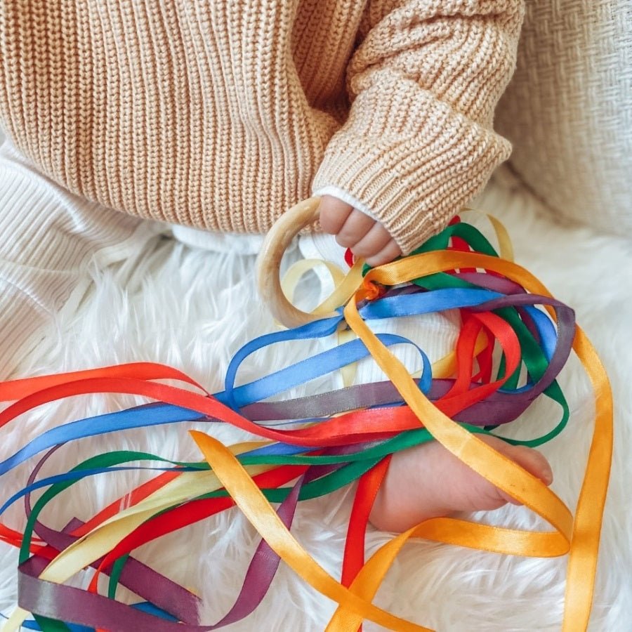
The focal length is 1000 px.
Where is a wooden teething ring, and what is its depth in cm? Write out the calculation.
Location: (274, 263)
Opposite edges: (279, 321), (292, 207)
Apparent size = √((292 − 279)² + (321 − 207)²) = 115 px
True size ≈ 6.3 cm
Depth = focal length × true size / apparent size = 1000 × 6.3 / 115 = 54.8 cm
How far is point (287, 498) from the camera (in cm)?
54.5
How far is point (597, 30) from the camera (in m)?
0.613
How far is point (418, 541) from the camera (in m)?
0.560
